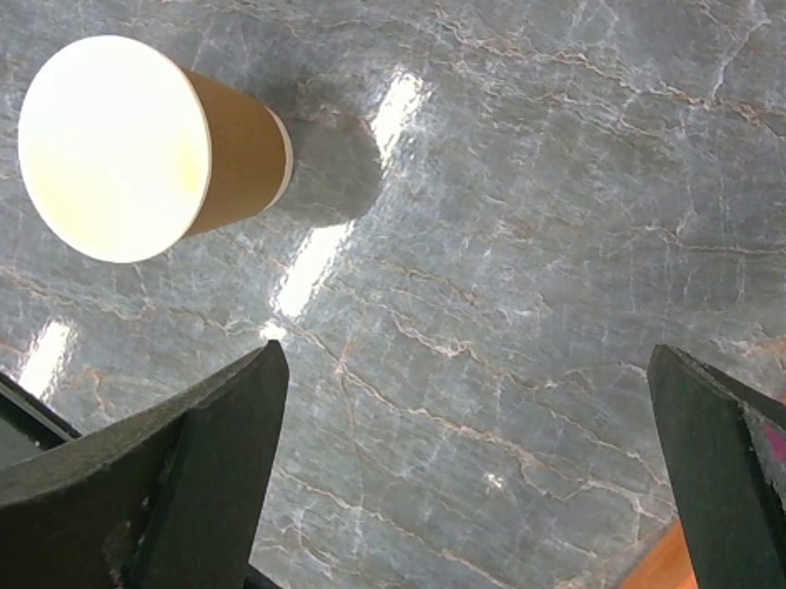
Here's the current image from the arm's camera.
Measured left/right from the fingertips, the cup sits 4.9 inches to the left.
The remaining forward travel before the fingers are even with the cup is 4.7 inches.
